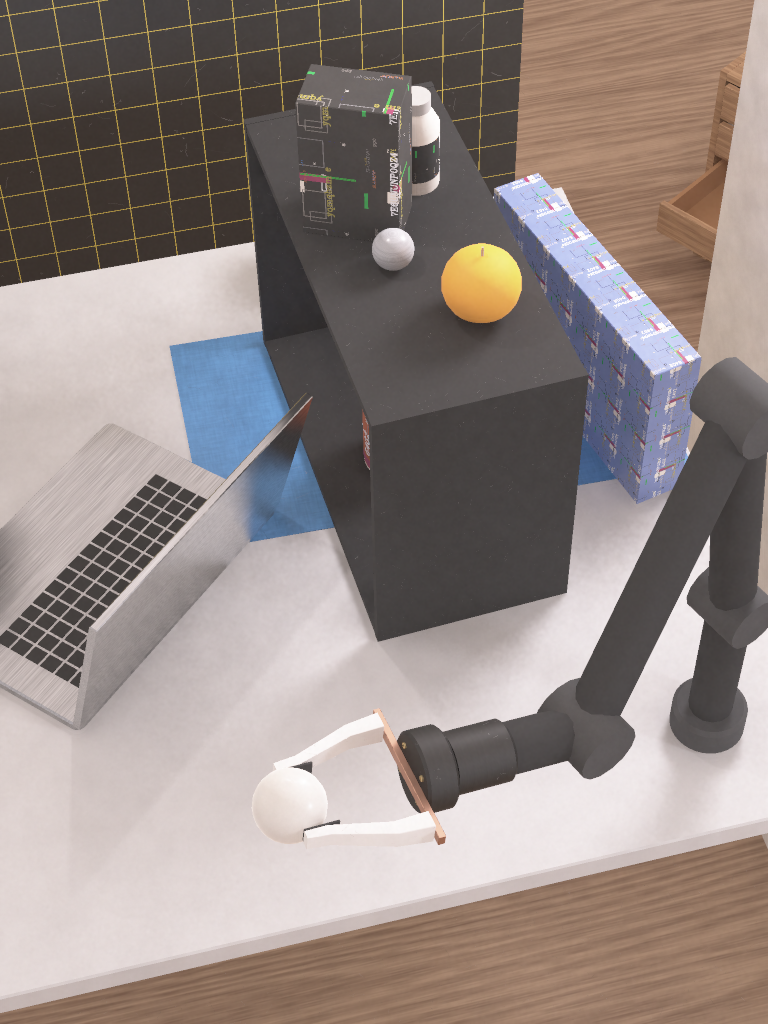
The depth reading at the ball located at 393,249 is 1.72 metres.
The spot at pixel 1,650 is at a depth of 1.84 metres.
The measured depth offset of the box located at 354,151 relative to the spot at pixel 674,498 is 0.27 metres.
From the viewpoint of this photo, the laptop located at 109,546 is 1.93 metres away.
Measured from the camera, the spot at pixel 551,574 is 1.86 metres away.
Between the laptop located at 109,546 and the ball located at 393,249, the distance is 0.46 metres.
